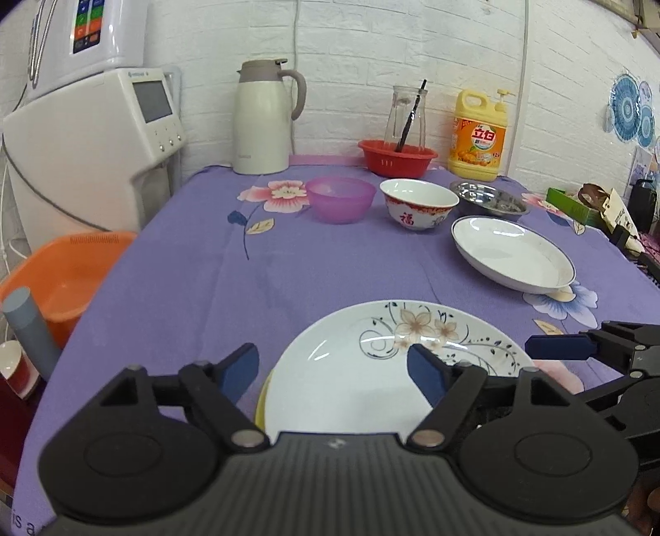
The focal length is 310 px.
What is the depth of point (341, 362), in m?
0.207
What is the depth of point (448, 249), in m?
0.382
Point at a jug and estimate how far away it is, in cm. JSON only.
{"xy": [403, 118], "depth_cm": 60.4}
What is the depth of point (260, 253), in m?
0.342
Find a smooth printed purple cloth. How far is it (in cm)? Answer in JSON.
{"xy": [206, 289], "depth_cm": 28.1}
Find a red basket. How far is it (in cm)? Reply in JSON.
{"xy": [396, 157], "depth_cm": 60.1}
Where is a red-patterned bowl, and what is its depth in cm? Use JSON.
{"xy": [417, 206], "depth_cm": 37.3}
